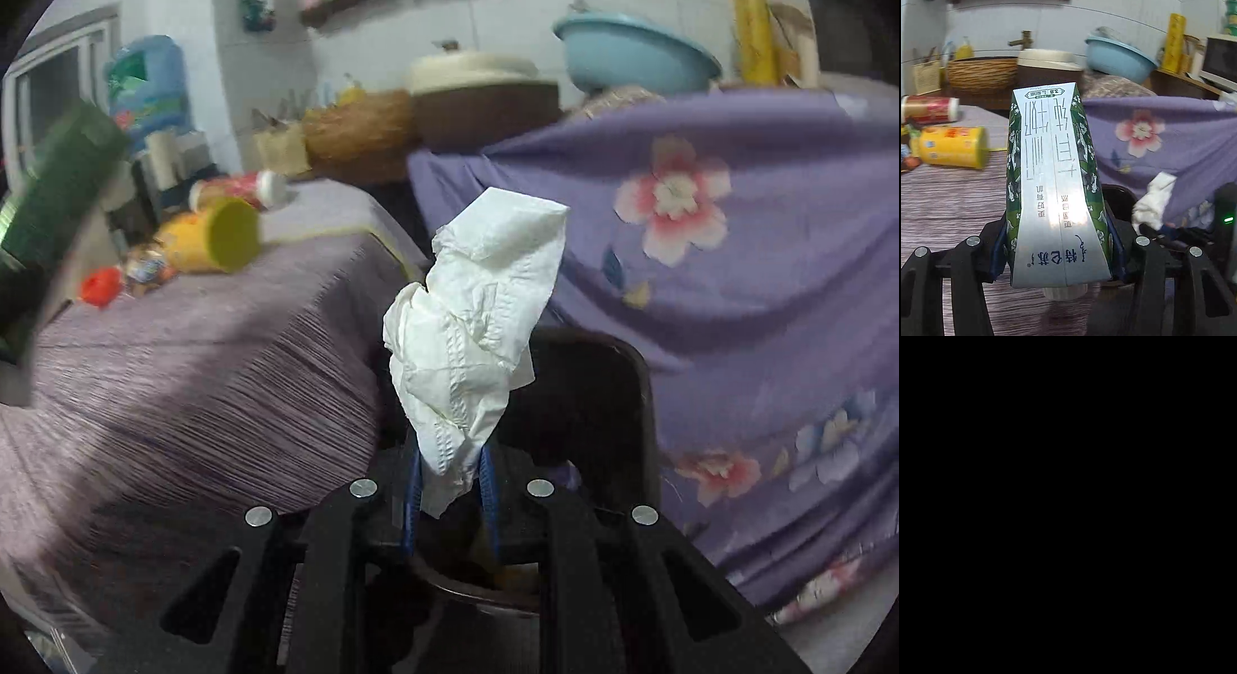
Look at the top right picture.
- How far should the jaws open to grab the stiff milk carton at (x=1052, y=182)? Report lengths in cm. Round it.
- 5 centimetres.
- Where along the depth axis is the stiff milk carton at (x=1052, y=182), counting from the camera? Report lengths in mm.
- 97 millimetres.
